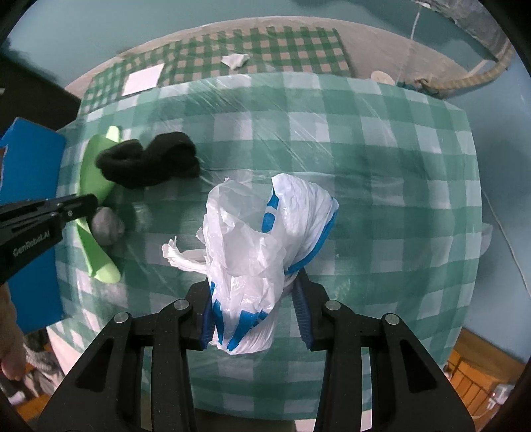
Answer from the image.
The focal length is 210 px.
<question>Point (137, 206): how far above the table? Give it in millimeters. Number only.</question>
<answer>0</answer>
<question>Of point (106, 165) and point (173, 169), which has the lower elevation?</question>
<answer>point (173, 169)</answer>
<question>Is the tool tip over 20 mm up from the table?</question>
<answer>Yes.</answer>
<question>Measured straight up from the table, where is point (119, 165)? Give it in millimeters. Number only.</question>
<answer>45</answer>
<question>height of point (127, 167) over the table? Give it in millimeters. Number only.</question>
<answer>41</answer>
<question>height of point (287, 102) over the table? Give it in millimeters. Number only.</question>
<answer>0</answer>
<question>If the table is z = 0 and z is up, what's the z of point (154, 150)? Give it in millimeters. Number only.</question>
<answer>35</answer>
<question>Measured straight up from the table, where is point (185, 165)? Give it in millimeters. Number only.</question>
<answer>21</answer>
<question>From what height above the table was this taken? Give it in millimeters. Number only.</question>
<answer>166</answer>
